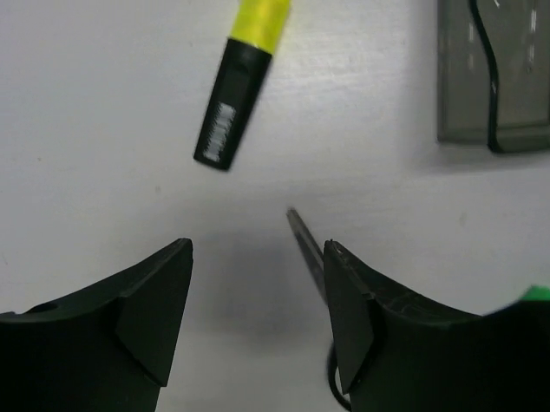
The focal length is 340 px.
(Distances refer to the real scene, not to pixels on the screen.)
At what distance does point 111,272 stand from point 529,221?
11.01 inches

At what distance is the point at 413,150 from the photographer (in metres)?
0.21

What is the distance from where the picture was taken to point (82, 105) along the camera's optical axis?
213 millimetres

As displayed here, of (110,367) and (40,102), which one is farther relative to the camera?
(40,102)

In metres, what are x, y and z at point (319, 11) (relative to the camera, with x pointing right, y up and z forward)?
(0.026, 0.113, 0.199)

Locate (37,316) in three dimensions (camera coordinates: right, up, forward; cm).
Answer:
(-4.6, -2.1, 6.4)

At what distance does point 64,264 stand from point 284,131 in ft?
0.59

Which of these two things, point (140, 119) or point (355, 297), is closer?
point (355, 297)

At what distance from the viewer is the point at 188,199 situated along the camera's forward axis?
22.2 centimetres

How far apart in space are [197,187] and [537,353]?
20.3 centimetres

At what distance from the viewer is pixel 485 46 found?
18.9cm

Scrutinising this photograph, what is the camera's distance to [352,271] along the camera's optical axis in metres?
0.10

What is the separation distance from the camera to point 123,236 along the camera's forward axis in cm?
22.9

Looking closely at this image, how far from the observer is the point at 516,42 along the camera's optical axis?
187 mm

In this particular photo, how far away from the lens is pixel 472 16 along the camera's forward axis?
18.7 centimetres

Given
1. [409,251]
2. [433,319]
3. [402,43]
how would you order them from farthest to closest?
1. [409,251]
2. [402,43]
3. [433,319]

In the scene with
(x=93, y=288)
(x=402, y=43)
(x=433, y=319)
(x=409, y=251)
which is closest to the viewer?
(x=433, y=319)

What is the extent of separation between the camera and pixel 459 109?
0.20m

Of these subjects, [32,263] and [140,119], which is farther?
[32,263]

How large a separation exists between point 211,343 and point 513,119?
0.24 m

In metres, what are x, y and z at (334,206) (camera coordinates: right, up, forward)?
(0.038, -0.001, 0.220)

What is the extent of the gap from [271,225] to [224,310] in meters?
0.07

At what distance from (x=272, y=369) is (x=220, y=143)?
0.16m
